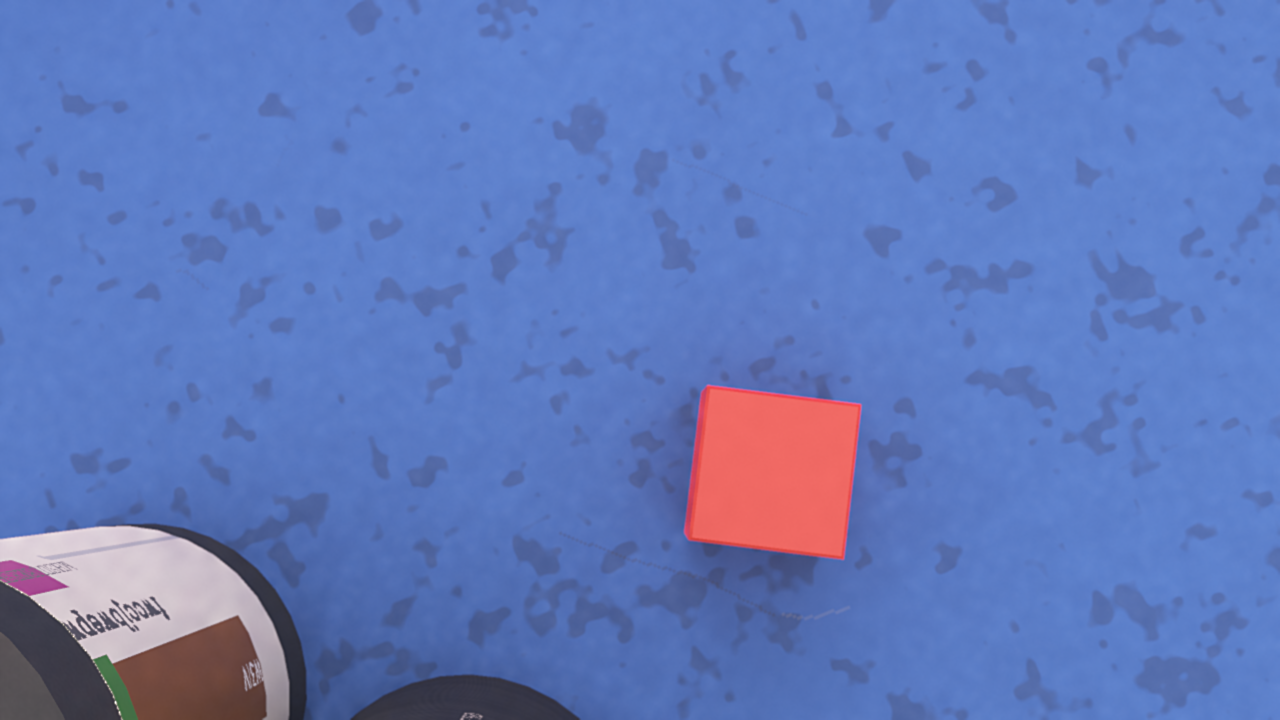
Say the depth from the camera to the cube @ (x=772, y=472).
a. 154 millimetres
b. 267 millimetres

b. 267 millimetres

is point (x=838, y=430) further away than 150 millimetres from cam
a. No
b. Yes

b. Yes

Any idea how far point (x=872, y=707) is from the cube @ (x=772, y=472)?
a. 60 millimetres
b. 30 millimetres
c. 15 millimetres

a. 60 millimetres

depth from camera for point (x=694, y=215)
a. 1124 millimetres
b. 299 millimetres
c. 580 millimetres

b. 299 millimetres

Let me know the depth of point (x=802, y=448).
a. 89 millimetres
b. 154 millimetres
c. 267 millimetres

c. 267 millimetres

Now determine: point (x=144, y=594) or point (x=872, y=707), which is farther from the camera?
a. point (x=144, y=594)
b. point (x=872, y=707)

b. point (x=872, y=707)

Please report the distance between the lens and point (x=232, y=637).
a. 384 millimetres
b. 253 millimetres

b. 253 millimetres

